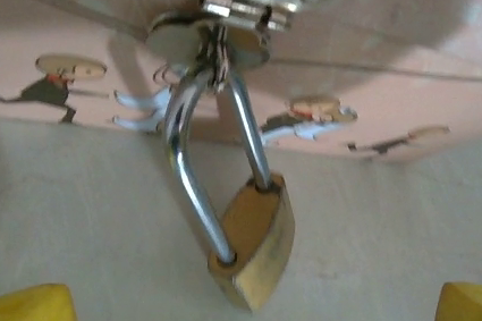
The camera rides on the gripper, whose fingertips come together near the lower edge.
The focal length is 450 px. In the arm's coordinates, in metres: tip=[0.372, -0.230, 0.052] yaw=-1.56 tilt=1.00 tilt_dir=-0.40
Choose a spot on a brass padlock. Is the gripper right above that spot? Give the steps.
Brass padlock: pixel (251, 241)
Going straight down, the gripper lands at: (192, 317)
Error right in the image ≈ 0.003 m
Error up in the image ≈ 0.016 m
Image right, in the arm's axes = (cos(yaw), sin(yaw)) = (cos(-1.56), sin(-1.56)) = (0.011, -1.000)
Image up, in the arm's axes = (-sin(yaw), cos(yaw)) = (1.000, 0.011)
Move = error right × image right + error up × image up = 0.003 × (0.011, -1.000) + 0.016 × (1.000, 0.011) = (0.016, -0.003) m
Target = tip + move = (0.372, -0.230) + (0.016, -0.003) = (0.388, -0.233) m
Distance to move = √(0.016² + (-0.003)²) = 0.016 m
Lined up (within 0.02 m)? 0.016 < 0.02, so yes
